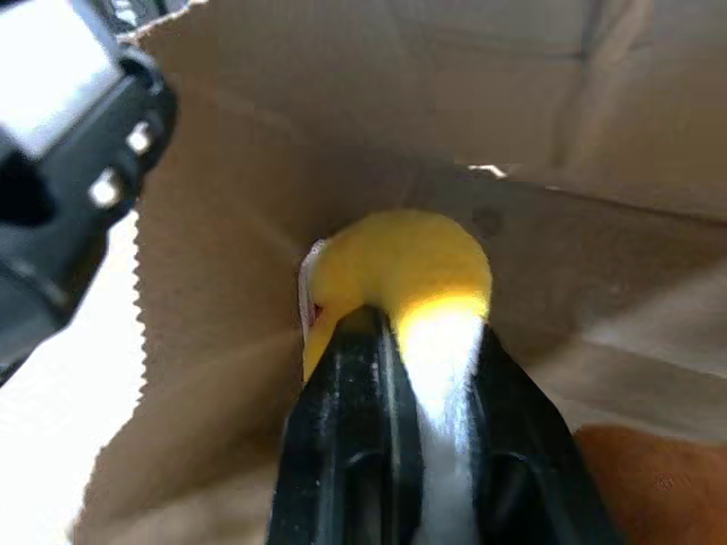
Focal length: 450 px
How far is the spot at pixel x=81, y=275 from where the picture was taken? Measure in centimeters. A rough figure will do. 6 cm
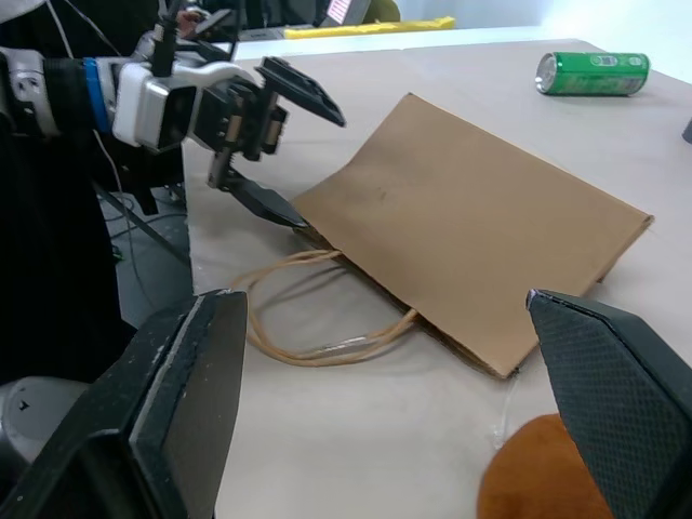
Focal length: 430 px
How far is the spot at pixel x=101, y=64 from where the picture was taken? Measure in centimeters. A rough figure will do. 30 cm
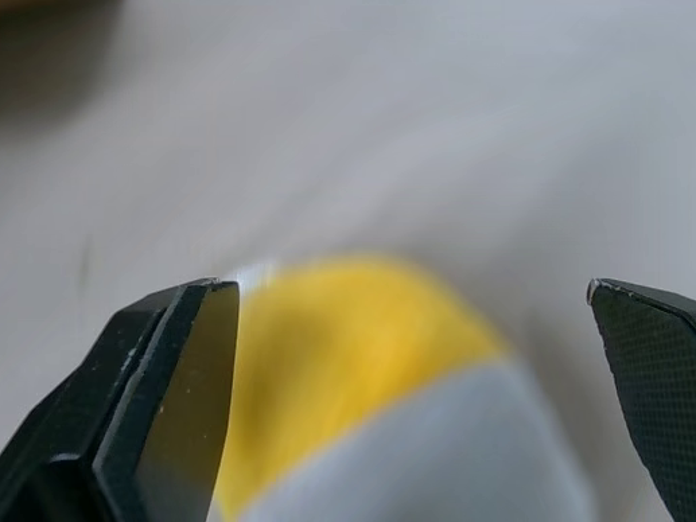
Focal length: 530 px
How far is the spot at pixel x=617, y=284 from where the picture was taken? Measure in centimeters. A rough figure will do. 9 cm
